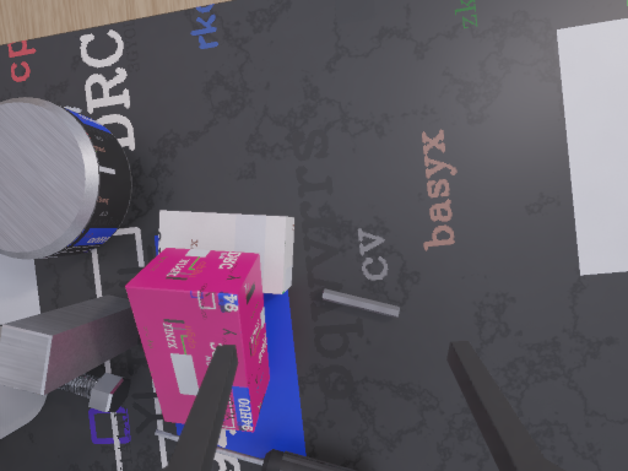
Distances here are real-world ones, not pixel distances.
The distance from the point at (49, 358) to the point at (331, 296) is 13.1 cm.
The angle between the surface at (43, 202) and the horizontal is 0 deg.
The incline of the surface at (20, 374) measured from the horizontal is 0 deg.
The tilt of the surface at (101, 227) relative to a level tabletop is 90 deg.
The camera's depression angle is 83 deg.
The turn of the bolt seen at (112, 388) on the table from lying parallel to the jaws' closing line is 14 deg.
